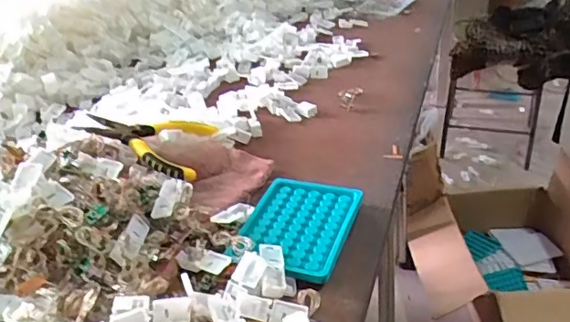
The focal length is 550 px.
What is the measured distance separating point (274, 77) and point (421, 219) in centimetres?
78.9

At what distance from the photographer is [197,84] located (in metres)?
0.841

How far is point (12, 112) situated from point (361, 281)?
565 millimetres

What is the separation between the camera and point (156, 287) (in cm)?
42.0

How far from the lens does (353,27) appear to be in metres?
1.050

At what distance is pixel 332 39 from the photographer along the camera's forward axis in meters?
0.983

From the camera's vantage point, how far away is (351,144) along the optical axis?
67.0 centimetres

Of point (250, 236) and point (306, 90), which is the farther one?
point (306, 90)

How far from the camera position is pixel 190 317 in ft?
1.353

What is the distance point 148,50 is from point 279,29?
24.3cm

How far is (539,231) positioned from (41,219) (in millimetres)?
1359

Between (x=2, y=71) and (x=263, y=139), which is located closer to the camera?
(x=263, y=139)

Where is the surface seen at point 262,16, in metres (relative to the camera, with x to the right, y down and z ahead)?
(-0.042, -0.273, 1.040)

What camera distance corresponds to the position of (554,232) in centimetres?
142.6

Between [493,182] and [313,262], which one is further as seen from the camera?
[493,182]

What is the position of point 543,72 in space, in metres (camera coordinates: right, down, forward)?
(0.812, -0.277, 1.725)

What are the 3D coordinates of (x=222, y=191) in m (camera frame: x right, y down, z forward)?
(-0.066, 0.032, 0.580)

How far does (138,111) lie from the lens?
0.719m

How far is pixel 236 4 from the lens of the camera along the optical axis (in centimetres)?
108.0

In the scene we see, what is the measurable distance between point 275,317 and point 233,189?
190mm

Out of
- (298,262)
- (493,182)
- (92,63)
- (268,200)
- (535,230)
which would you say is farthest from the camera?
(493,182)

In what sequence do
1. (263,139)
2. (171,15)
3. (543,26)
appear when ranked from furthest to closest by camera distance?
(543,26)
(171,15)
(263,139)

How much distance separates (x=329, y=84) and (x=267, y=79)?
3.90 inches
